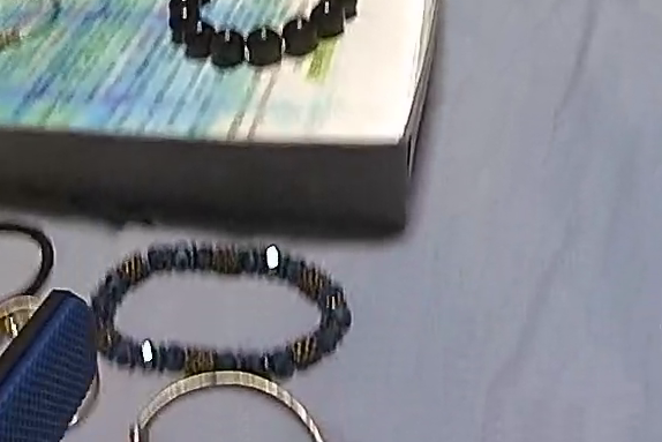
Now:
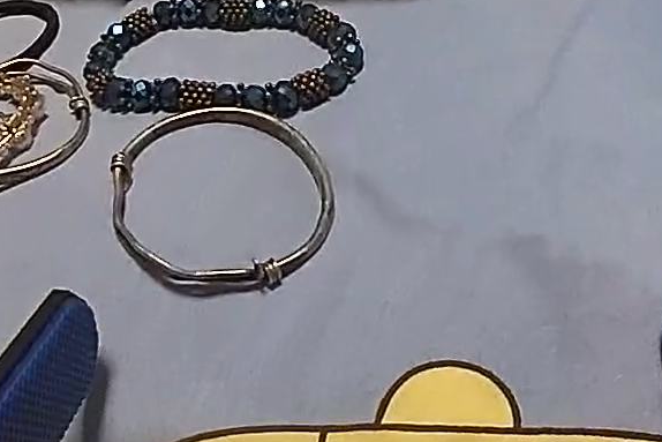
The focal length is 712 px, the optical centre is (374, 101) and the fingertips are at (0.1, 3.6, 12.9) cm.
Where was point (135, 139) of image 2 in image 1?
[146, 406]
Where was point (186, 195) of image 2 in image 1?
out of view
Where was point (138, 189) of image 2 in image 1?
out of view
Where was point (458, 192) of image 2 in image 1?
out of view
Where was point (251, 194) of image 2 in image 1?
out of view
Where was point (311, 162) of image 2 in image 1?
[312, 432]
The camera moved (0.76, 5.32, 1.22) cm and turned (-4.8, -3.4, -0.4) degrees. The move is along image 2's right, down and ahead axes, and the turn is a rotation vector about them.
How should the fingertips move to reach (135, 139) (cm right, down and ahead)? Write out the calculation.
Match in image 1: (146, 406)
Lens distortion: too large to triangulate
Depth by eye ≈ 15.7 cm
Right of the camera ≈ -5.5 cm
Down from the camera ≈ 0.9 cm
From the fingertips = (right, down, depth) - fingertips = (-5.5, 0.9, 15.7) - (0.1, 3.6, 12.9) = (-5.6, -2.7, 2.8) cm
If I closed now, would that point be between the fingertips? no
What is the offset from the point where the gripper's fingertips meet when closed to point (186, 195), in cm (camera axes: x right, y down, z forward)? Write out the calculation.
Match in image 1: out of view, so can't triangulate
Depth by eye ≈ 14.8 cm
Right of the camera = (x - centre x) × depth / focal length = (186 - 374) × 14.8 / 712 = -3.9 cm
Down from the camera = (y - centre y) × depth / focal length = (195 - 101) × 14.8 / 712 = 2.0 cm
From the fingertips = (right, down, depth) - fingertips = (-3.9, 2.0, 14.8) - (0.1, 3.6, 12.9) = (-4.0, -1.6, 1.9) cm
If I closed now, would that point be between the fingertips? no
